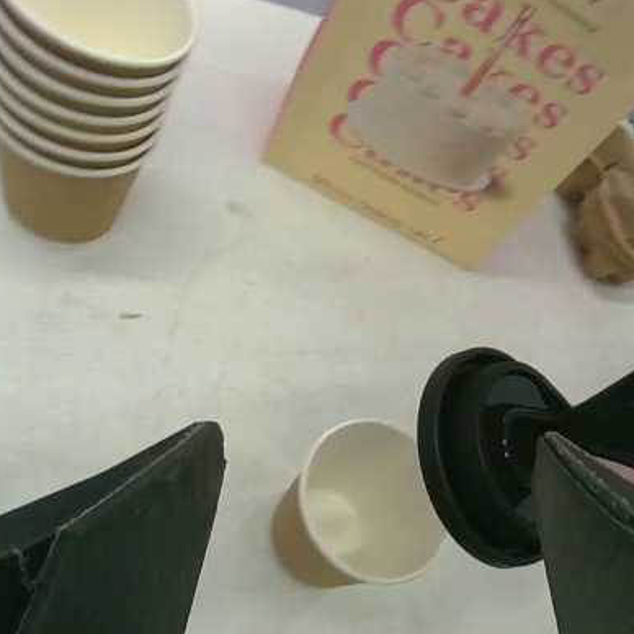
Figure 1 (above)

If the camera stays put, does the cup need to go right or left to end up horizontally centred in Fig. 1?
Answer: right
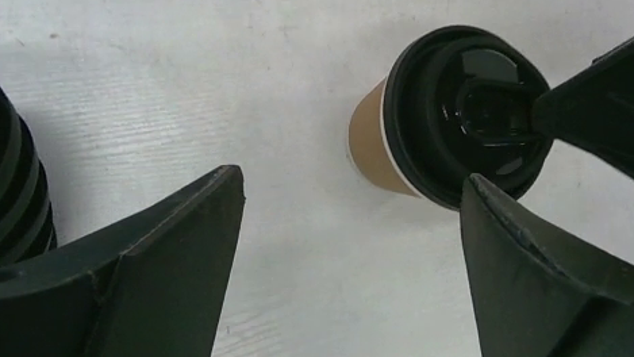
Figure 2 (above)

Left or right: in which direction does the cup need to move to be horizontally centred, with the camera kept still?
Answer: left
